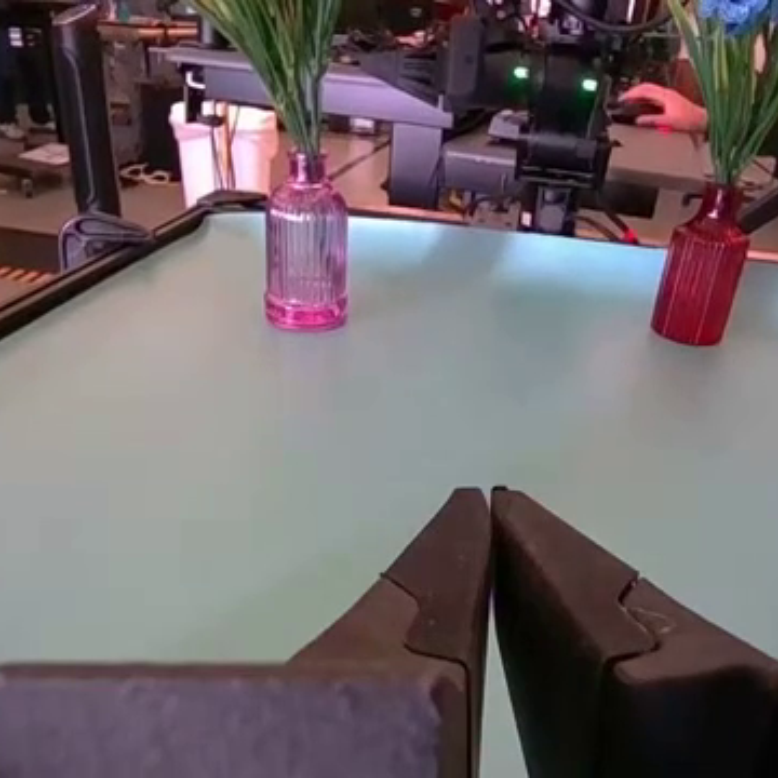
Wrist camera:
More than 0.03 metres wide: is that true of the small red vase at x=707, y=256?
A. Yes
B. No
A. Yes
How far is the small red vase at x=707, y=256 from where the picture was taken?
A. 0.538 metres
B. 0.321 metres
A. 0.538 metres
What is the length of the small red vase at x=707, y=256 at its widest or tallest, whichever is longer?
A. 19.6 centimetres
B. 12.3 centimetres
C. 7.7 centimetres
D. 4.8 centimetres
B. 12.3 centimetres
